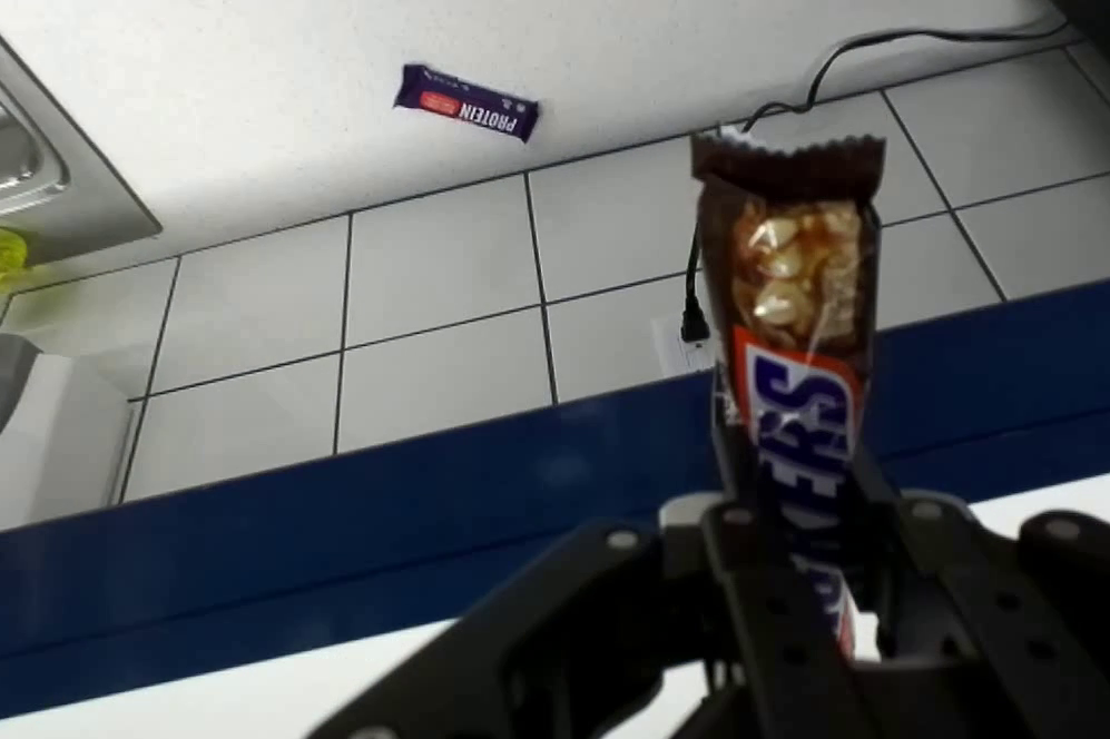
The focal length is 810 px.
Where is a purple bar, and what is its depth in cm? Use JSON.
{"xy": [464, 102], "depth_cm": 82.3}
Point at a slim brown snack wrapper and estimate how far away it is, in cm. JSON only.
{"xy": [801, 268], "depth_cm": 13.3}
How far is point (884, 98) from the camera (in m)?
0.896
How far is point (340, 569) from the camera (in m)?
0.270
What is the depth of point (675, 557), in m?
0.124
